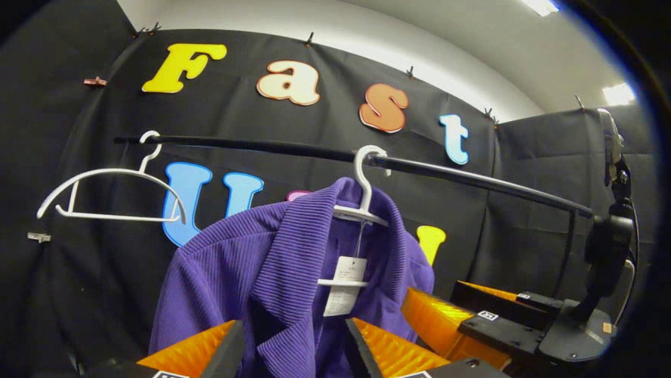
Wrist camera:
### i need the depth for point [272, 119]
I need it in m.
It's about 0.779 m away.

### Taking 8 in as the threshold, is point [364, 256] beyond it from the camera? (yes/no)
yes

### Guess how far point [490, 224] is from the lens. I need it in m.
Its depth is about 0.965 m.

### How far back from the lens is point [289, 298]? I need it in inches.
Somewhere near 7.5 in.

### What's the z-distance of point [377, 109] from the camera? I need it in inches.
Roughly 36.0 in from the viewpoint.

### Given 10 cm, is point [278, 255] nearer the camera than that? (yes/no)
no

